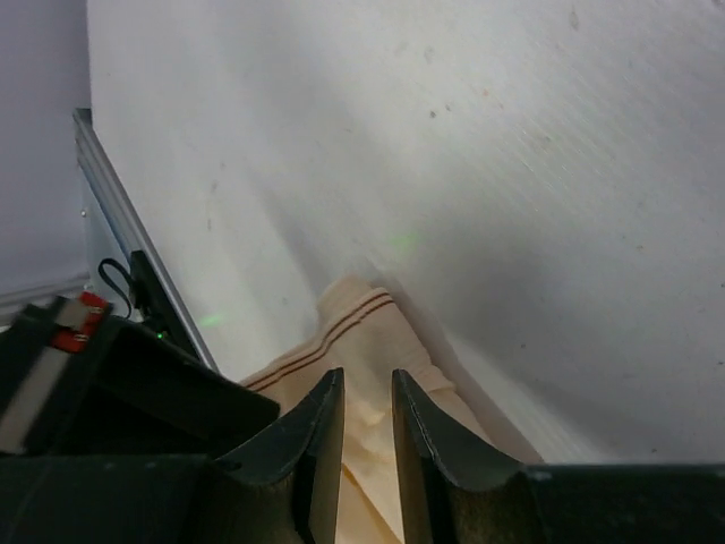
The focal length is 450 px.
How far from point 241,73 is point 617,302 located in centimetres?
20.3

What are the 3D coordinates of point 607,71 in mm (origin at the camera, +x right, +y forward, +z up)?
(58, 108, 51)

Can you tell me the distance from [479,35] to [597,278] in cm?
7.8

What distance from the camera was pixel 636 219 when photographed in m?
0.112

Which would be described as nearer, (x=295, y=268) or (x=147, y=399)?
(x=147, y=399)

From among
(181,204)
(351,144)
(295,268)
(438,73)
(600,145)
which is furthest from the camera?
(181,204)

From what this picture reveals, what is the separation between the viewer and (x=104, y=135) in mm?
446

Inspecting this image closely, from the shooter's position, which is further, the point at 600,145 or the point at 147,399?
the point at 147,399

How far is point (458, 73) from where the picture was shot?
137 mm

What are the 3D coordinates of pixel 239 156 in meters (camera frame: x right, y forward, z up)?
(-0.075, 0.251, 0.069)

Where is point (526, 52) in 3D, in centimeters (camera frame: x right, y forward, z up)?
(4.2, 12.0, 6.2)

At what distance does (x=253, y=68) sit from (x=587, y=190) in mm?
172

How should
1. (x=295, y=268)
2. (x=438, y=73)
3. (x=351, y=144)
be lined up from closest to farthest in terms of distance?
(x=438, y=73) < (x=351, y=144) < (x=295, y=268)

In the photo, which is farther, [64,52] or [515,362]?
[64,52]

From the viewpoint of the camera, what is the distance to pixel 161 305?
1.324 feet

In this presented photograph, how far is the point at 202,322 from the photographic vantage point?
0.380 meters

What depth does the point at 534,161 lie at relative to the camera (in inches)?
5.02

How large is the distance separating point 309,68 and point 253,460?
16.6cm

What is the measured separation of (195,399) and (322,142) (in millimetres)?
118

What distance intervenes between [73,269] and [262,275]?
1.728 feet

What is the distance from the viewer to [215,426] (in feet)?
0.563

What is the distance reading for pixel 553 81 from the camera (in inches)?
4.63

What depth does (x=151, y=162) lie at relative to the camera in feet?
1.191
